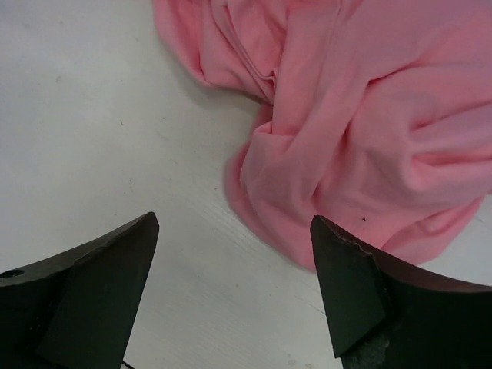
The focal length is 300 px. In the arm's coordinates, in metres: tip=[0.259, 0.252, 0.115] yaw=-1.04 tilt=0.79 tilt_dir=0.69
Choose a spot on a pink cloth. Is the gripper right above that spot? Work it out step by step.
Pink cloth: pixel (371, 137)
Going straight down, the gripper lands at: (251, 202)
Offset right in the image ≈ 0.071 m
Offset up in the image ≈ 0.043 m
Image right, in the arm's axes = (cos(yaw), sin(yaw)) = (cos(-1.04), sin(-1.04)) = (0.506, -0.862)
Image up, in the arm's axes = (-sin(yaw), cos(yaw)) = (0.862, 0.506)
Move = offset right · image right + offset up · image up = 0.071 · (0.506, -0.862) + 0.043 · (0.862, 0.506) = (0.073, -0.039) m
New position = tip + move = (0.259, 0.252) + (0.073, -0.039) = (0.332, 0.213) m
Distance to move = √(0.073² + (-0.039)²) = 0.083 m
Lined up (within 0.02 m)? 0.083 ≥ 0.02, so no
